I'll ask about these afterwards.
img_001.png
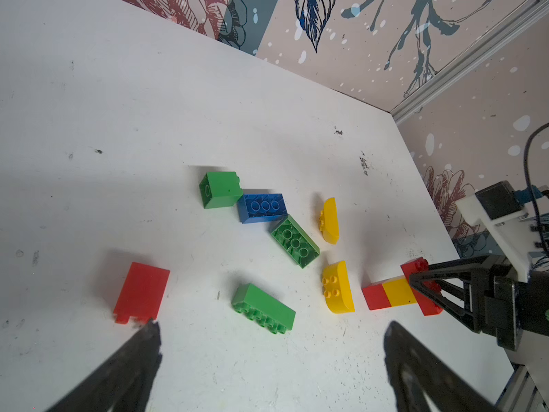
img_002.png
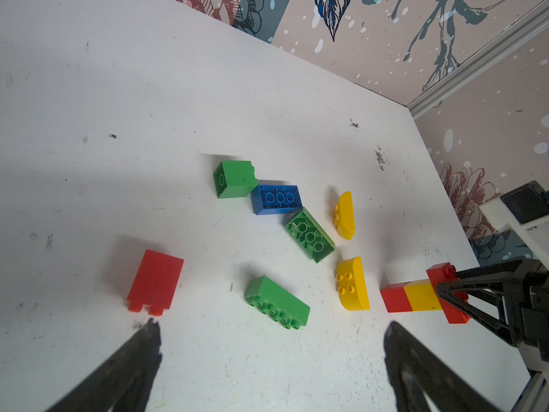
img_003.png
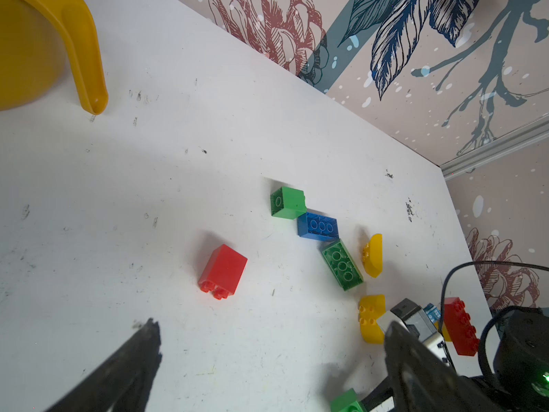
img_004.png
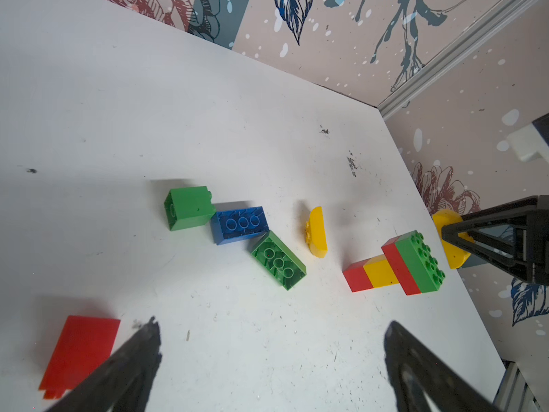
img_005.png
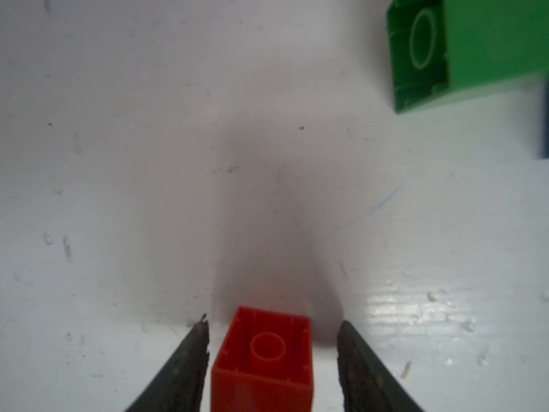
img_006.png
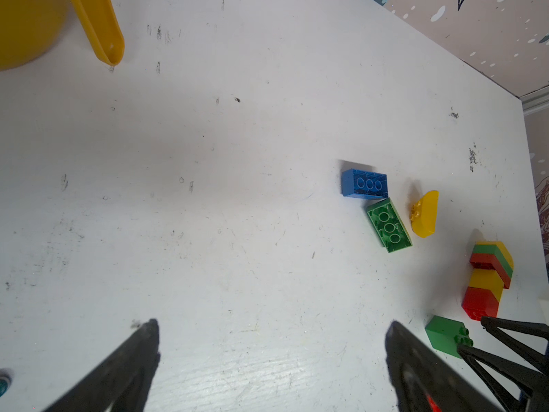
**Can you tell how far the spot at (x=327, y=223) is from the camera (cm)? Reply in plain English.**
Approximately 29.8 cm.

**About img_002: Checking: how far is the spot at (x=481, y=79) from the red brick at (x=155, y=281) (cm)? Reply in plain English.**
90.7 cm

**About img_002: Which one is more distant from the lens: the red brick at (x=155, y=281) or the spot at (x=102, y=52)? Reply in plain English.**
Farther: the spot at (x=102, y=52)

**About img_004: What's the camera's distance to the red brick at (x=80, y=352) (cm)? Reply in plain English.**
The depth is 15.0 cm.

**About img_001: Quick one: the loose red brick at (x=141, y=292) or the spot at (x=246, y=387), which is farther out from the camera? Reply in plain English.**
Probably the spot at (x=246, y=387).

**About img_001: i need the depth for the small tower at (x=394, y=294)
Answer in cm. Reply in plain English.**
Approximately 34.0 cm.

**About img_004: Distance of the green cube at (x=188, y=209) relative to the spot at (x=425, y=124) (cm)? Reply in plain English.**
That's roughly 76.0 cm.

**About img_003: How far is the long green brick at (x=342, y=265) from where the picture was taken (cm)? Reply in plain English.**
The camera is 34.7 cm from the long green brick at (x=342, y=265).

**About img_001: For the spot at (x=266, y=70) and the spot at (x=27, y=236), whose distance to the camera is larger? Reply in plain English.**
The farther one is the spot at (x=266, y=70).

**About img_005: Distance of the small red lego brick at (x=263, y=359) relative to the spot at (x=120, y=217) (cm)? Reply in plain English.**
Roughly 8.0 cm in a straight line.

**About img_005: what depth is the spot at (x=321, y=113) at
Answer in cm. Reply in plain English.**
The depth is 8.2 cm.

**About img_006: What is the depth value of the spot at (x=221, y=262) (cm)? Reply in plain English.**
About 23.2 cm from the camera.

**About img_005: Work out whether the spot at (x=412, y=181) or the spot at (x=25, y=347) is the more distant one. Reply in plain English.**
I think the spot at (x=25, y=347).

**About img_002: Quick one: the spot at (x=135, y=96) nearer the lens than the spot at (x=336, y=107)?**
yes

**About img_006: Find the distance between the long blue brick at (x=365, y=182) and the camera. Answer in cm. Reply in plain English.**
30.6 cm, roughly.

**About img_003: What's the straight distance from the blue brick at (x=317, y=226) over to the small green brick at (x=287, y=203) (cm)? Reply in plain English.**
That's roughly 6.6 cm.

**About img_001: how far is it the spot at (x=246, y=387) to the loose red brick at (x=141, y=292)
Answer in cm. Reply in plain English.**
Roughly 13.8 cm.

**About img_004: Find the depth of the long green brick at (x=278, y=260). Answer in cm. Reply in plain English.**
About 28.2 cm from the camera.

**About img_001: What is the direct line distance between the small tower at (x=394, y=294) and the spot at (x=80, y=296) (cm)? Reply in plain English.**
Straight line: 37.0 cm.

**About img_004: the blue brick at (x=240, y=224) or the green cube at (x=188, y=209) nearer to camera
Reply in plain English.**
The closer one is the green cube.

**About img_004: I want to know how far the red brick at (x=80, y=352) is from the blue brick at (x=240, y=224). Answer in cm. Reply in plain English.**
Approximately 16.9 cm.

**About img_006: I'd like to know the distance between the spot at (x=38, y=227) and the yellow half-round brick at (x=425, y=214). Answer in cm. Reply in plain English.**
Approximately 43.7 cm.

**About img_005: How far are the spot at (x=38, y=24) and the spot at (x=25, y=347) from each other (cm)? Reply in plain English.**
14.7 cm or so.

